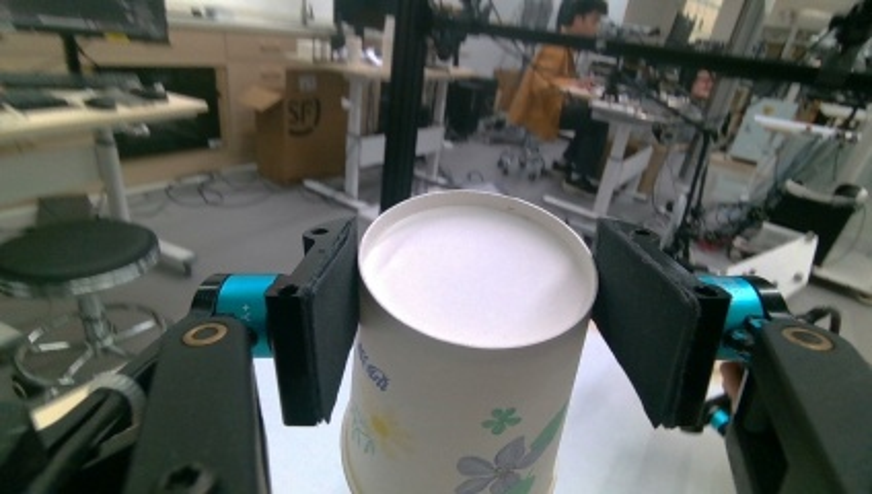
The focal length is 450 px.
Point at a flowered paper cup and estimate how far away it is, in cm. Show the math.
Location: (480, 272)
Edge pixels: (358, 336), (579, 358)
Size in the image = sqrt((579 - 358)^2 + (358 - 336)^2) = 222 px
True size ≈ 4.5 cm
Distance from the camera = focal length * true size / size in the image = 450 * 4.5 / 222 = 9.1 cm
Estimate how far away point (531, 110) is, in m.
2.999
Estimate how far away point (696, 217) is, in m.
1.897
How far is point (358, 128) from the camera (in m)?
2.258
